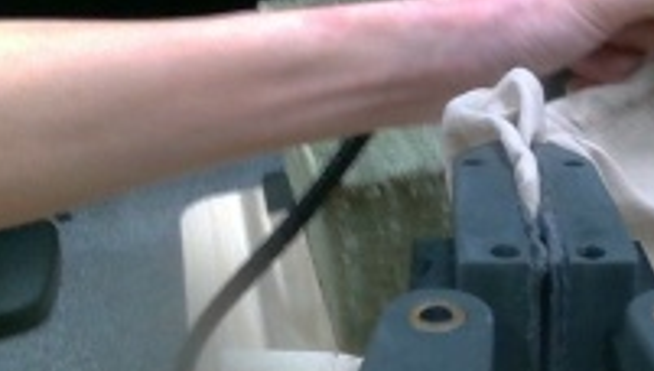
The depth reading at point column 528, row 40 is 0.245m.
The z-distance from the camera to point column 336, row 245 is 0.402m.
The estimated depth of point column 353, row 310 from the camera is 0.411m.
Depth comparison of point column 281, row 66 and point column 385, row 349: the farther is point column 281, row 66.
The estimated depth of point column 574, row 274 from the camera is 0.076m.
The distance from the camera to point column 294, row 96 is 0.258m.
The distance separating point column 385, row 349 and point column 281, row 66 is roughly 0.198m.
